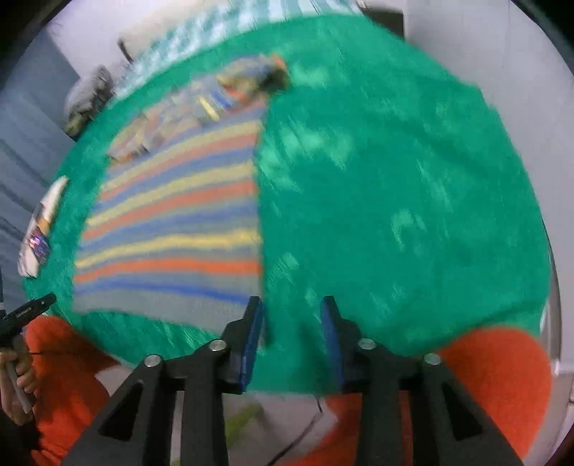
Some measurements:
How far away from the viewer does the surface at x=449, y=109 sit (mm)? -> 199 mm
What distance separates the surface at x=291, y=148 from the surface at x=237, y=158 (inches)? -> 2.6 in
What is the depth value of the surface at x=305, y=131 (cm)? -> 23.6 cm
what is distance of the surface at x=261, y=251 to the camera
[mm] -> 197 mm
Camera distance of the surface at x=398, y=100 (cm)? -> 22.1 cm
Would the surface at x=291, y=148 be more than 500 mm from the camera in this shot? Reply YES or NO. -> NO
